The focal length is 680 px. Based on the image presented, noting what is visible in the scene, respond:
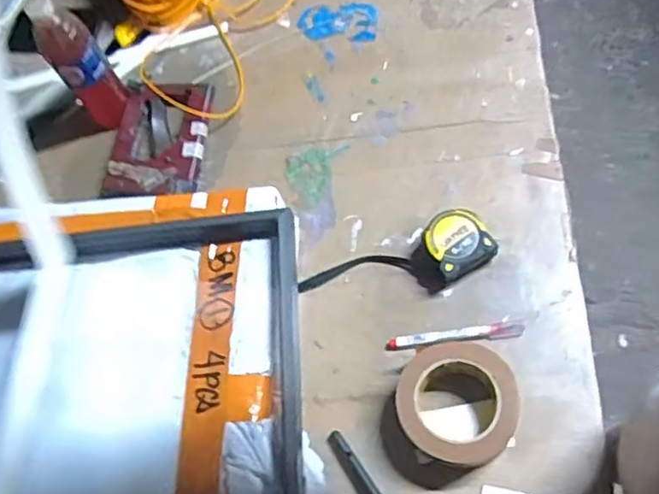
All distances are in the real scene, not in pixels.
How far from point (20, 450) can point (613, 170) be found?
4.494 ft

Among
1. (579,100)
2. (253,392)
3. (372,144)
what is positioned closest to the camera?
(253,392)

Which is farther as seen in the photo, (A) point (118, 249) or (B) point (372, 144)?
(B) point (372, 144)

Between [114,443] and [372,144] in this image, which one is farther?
[372,144]

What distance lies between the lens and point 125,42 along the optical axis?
38.05 inches

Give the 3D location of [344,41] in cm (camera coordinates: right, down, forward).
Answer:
(1.9, -27.0, 90.6)

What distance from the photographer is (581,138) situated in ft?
5.36

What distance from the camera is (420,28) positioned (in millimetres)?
878

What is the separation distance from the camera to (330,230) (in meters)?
0.80

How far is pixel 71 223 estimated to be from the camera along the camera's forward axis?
2.475 ft

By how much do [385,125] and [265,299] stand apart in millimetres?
282

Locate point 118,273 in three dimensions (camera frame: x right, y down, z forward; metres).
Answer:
(-0.236, 0.030, 0.743)

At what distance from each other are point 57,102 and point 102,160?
15.4cm

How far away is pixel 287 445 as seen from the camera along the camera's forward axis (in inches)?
25.63

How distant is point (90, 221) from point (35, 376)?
0.18m

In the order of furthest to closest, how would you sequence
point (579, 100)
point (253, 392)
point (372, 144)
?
point (579, 100), point (372, 144), point (253, 392)

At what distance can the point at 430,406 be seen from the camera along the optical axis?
2.329 ft

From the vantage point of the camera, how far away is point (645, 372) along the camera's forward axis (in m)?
1.43

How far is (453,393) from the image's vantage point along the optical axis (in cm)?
71.4

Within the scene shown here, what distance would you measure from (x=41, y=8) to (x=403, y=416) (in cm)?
59.9

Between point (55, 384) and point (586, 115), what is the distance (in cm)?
138.6

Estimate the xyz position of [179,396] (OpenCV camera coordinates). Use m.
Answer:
(-0.154, 0.153, 0.685)

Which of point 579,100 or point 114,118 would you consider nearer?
point 114,118
